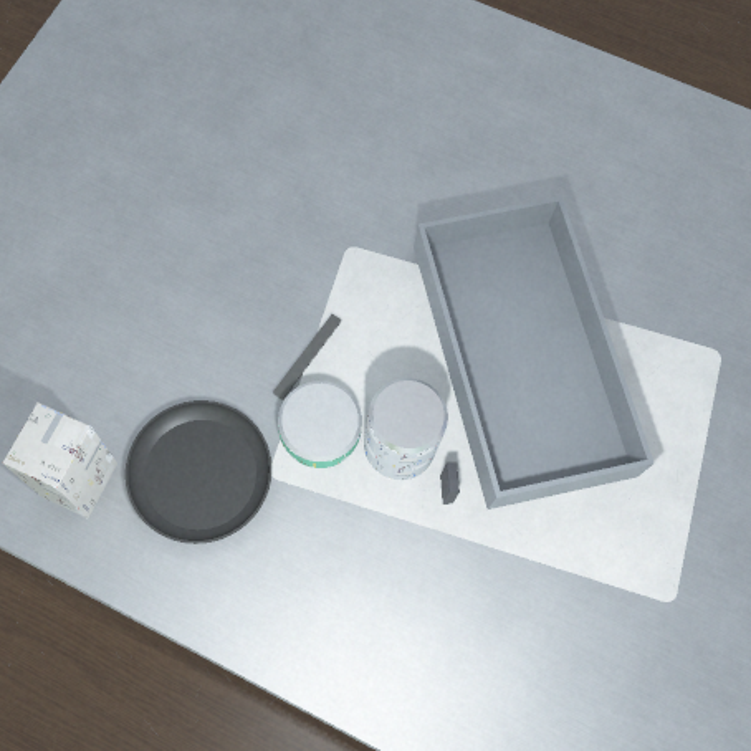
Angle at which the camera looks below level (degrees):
70
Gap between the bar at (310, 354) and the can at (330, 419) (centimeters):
0.8
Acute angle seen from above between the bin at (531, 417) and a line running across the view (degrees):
77
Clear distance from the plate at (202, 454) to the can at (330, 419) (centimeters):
1.5
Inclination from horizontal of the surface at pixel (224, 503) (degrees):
0
